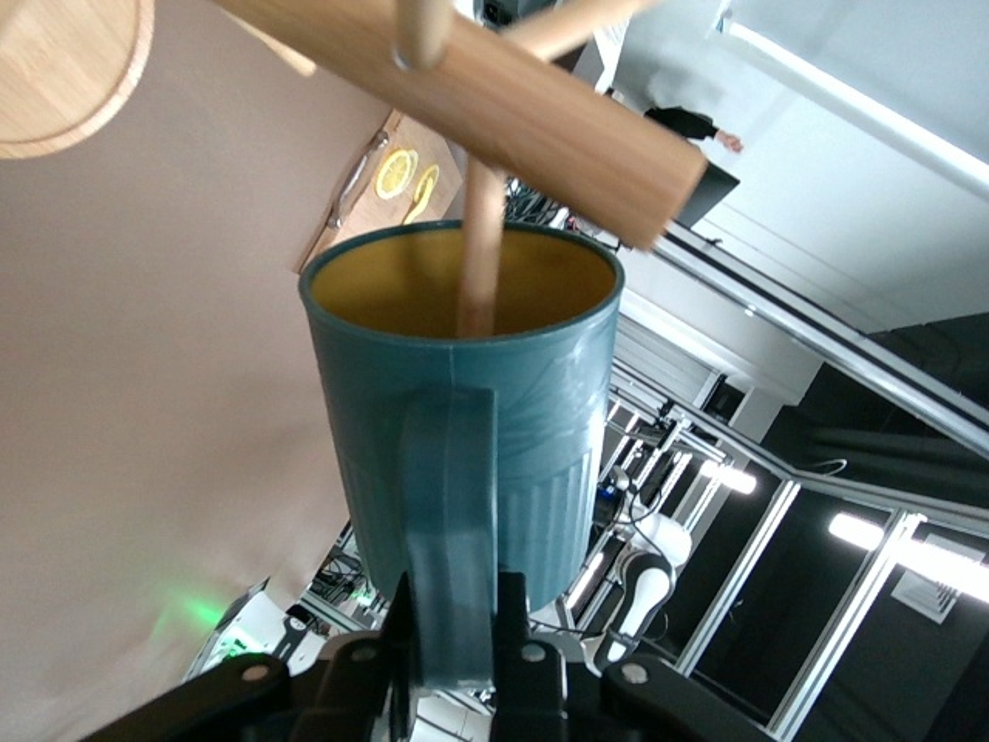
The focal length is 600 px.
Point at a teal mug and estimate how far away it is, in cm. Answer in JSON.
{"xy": [469, 439], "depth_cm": 11.6}
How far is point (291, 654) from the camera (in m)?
1.191
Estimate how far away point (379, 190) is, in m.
0.677
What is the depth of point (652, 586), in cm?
117.9
